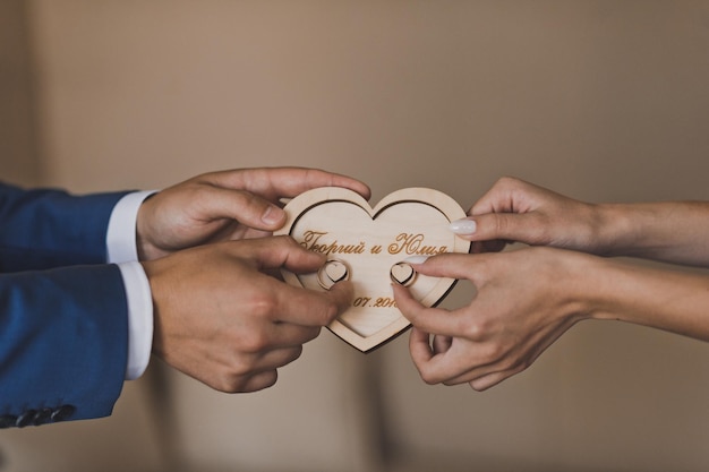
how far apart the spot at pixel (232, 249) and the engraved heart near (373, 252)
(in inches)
The distance is about 4.1 inches.
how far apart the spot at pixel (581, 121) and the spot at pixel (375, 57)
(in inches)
The distance is about 8.5 inches.
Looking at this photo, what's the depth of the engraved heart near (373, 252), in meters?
It's roughly 0.793 meters from the lens.
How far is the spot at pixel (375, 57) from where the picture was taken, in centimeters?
Roughly 109.8 centimeters.
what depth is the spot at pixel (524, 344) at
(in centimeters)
Approximately 77.1 centimeters.
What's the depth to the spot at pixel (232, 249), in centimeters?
The spot at pixel (232, 249) sits about 76.8 centimeters away.
